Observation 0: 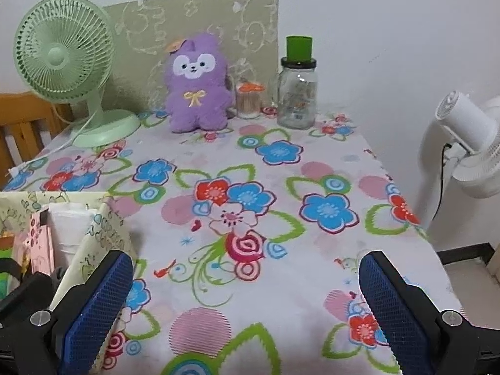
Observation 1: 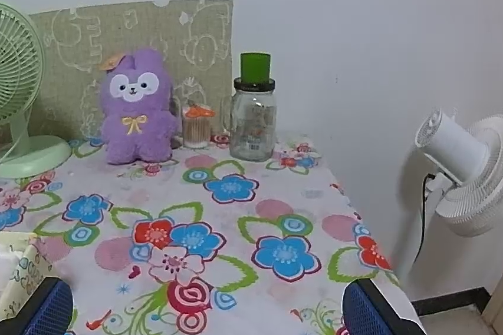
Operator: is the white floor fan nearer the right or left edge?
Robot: right
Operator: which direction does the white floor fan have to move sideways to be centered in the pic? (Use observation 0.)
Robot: left
